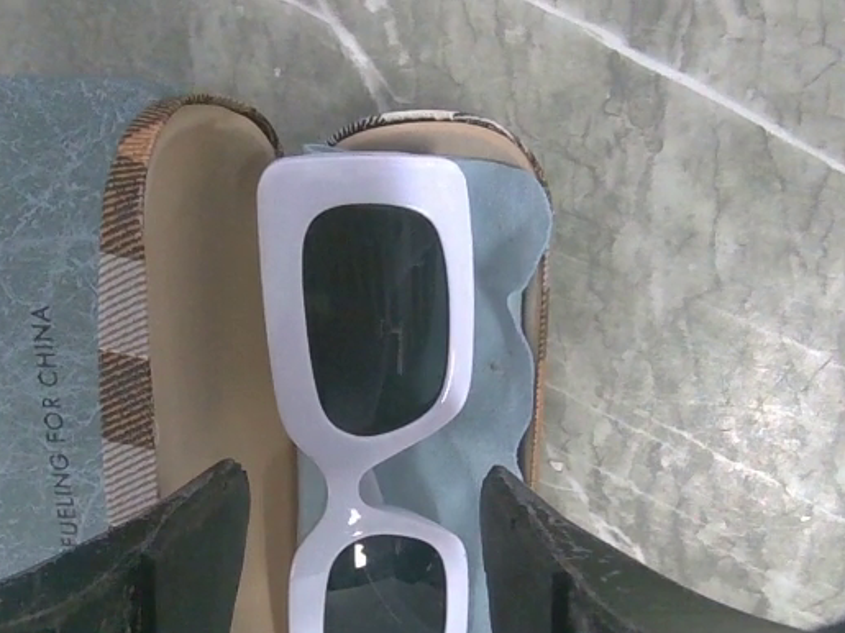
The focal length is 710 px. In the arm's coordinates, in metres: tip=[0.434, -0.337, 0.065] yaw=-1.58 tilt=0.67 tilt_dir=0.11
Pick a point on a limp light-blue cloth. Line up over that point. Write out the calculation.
Limp light-blue cloth: pixel (433, 474)
Where the gripper would land: (368, 457)
Gap right in the picture ≈ 0.015 m
Gap up in the picture ≈ -0.006 m
Picture right, in the arm's axes = (cos(yaw), sin(yaw)) = (cos(-1.58), sin(-1.58)) = (-0.009, -1.000)
Picture up, in the arm's axes = (-sin(yaw), cos(yaw)) = (1.000, -0.009)
Move = gap right × picture right + gap up × picture up = 0.015 × (-0.009, -1.000) + (-0.006) × (1.000, -0.009) = (-0.006, -0.015) m
Target = tip + move = (0.434, -0.337) + (-0.006, -0.015) = (0.428, -0.352) m
Distance to move = √((-0.006)² + (-0.015)²) = 0.016 m
Lined up to begin with (within 0.02 m)? 0.016 < 0.02, so yes
